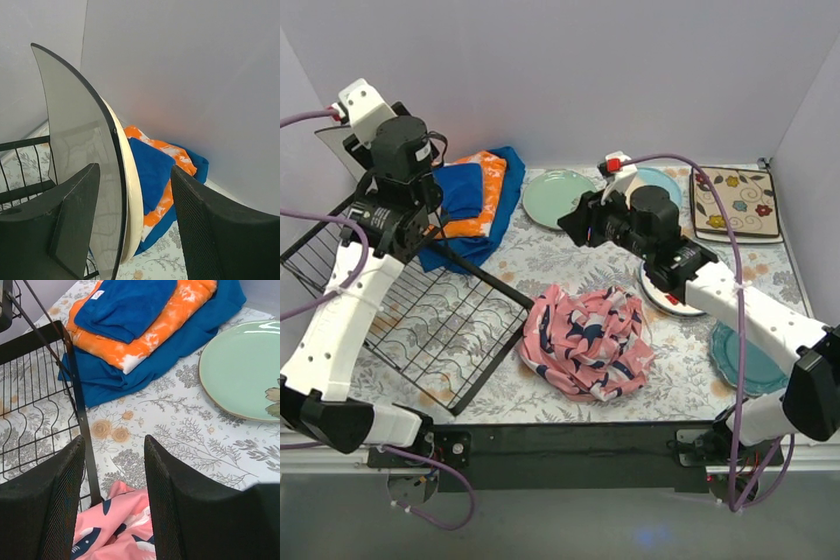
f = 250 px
Only counting the approach direction, the mint green flower plate @ (267, 370) is forward of the fingertip plane by 0.234 m.
The mint green flower plate @ (267, 370) lies to the gripper's right.
